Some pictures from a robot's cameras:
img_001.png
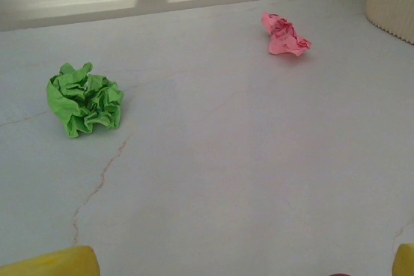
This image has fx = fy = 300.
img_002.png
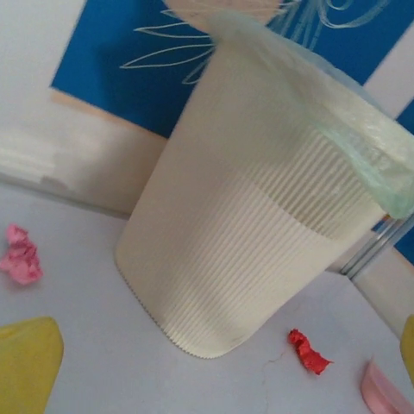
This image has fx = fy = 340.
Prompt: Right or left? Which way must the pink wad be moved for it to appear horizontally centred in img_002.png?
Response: right

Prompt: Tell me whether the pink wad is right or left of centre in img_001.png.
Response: right

